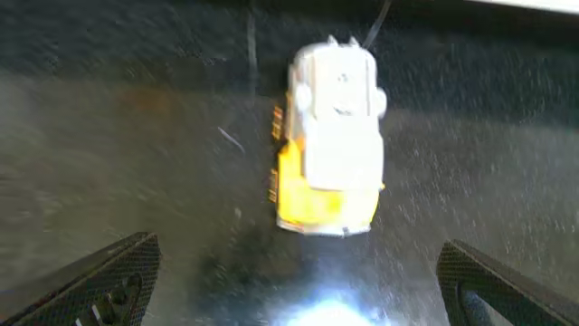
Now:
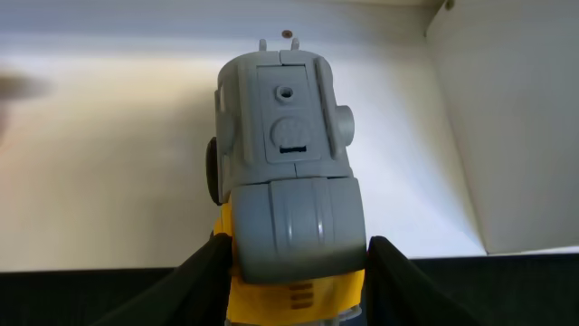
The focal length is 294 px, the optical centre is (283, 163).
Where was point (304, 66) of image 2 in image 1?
moved
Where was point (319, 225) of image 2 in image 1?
moved
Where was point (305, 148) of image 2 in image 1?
moved
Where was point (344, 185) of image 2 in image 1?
moved
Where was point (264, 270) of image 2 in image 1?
moved
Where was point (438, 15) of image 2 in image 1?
out of view
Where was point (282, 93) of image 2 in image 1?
moved
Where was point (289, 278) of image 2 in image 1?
moved
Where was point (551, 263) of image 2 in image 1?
out of view
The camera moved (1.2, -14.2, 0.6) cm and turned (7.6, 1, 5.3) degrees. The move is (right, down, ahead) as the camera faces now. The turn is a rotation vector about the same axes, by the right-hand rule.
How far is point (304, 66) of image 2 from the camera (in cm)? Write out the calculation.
Same point in image 1: it moved, so can't triangulate
Estimated depth: about 10.3 cm
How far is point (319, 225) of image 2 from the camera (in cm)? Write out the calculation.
Same point in image 1: it moved, so can't triangulate
Estimated depth: about 8.3 cm
